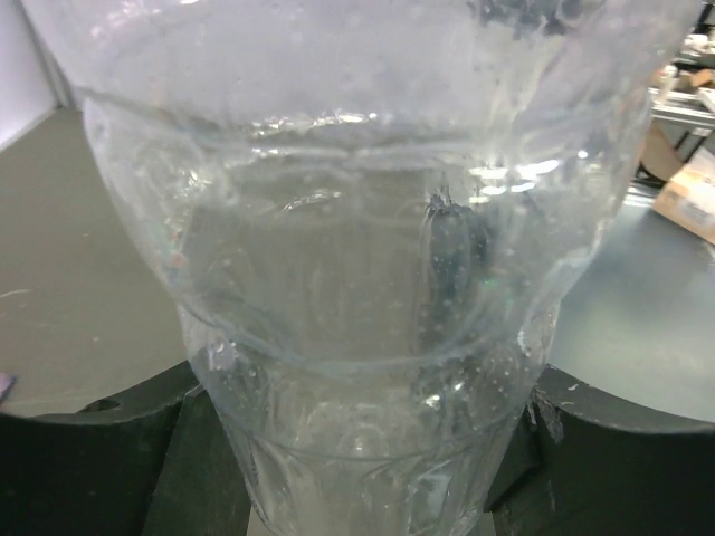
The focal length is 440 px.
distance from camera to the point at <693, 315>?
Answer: Close to 0.650 m.
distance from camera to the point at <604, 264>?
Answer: Close to 0.712 m.
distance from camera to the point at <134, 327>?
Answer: Close to 0.512 m.
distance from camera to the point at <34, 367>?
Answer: Close to 0.462 m.
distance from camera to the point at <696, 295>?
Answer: Close to 0.685 m.
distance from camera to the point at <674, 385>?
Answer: Close to 0.554 m.
